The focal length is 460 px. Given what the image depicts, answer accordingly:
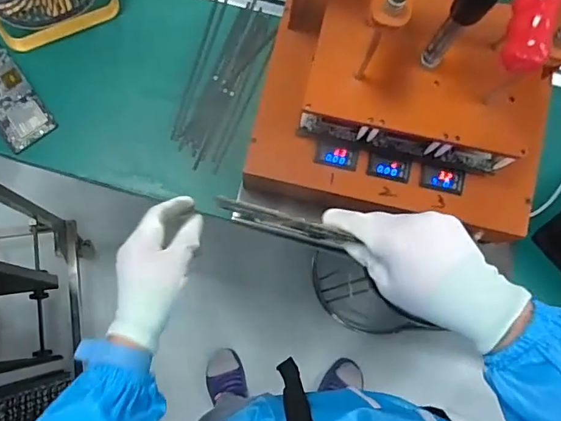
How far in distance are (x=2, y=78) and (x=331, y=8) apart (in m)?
0.443

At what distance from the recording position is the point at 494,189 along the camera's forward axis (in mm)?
559

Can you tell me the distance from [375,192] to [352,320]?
837 mm

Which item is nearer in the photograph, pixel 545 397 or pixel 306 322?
pixel 545 397

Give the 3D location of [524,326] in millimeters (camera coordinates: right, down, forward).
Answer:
(171, 84, 352)

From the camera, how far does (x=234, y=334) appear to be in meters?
1.281

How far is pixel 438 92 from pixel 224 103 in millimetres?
272

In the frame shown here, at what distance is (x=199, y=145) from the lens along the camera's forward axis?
627 mm

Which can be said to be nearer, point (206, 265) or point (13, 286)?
point (13, 286)

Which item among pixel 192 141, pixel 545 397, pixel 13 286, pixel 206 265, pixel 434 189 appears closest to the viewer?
pixel 545 397

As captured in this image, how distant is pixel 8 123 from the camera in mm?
592

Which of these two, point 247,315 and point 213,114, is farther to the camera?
point 247,315

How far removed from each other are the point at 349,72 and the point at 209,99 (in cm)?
21.5

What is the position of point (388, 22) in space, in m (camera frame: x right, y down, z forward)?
(0.083, -0.149, 0.401)

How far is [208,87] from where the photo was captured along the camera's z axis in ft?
2.123

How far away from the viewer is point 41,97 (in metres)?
0.612

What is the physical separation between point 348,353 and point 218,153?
87.1 cm

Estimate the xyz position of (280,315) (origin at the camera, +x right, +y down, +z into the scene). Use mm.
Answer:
(-4, 301, 1317)

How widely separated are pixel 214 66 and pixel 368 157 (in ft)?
0.847

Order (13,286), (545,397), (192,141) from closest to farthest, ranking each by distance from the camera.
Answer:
(545,397) < (192,141) < (13,286)

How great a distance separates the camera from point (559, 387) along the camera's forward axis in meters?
0.328

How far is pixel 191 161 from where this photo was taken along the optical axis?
0.620m

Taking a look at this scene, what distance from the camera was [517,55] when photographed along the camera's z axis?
0.297 meters
